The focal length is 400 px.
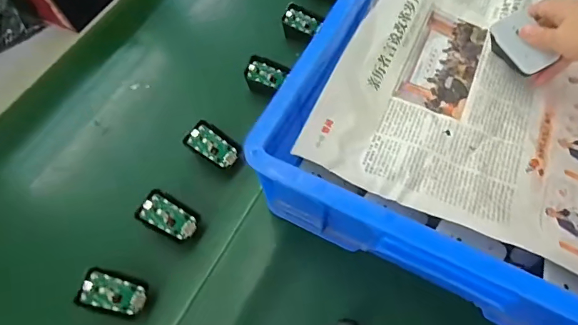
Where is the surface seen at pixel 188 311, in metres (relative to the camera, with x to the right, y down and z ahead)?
(-0.110, 0.164, 0.445)

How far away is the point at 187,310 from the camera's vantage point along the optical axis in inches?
17.54

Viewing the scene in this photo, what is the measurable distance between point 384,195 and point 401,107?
0.346 feet

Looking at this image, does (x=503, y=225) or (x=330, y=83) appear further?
(x=330, y=83)

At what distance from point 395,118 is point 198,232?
0.26 meters

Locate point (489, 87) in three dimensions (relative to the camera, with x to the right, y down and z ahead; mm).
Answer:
(220, -82, 430)

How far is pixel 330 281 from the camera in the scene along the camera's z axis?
438 millimetres

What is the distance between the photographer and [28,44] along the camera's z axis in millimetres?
587

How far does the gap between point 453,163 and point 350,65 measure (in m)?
0.15

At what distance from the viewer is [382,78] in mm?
436

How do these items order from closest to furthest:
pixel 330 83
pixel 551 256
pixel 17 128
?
1. pixel 551 256
2. pixel 330 83
3. pixel 17 128

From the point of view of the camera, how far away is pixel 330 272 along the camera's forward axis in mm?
440

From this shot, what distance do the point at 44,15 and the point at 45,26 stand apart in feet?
0.06

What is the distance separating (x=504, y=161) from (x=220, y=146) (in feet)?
1.05

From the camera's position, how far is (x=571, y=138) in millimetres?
405

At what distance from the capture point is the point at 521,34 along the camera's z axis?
412mm

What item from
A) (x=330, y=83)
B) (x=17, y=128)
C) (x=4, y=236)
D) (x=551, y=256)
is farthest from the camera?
(x=4, y=236)

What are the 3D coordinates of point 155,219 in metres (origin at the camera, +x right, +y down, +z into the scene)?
(-0.149, 0.064, 0.451)

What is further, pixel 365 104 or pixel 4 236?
pixel 4 236

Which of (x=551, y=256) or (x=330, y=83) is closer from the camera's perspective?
(x=551, y=256)

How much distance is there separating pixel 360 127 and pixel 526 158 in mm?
170

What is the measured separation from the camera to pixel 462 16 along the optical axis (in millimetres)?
475

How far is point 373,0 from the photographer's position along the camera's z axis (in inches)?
18.26
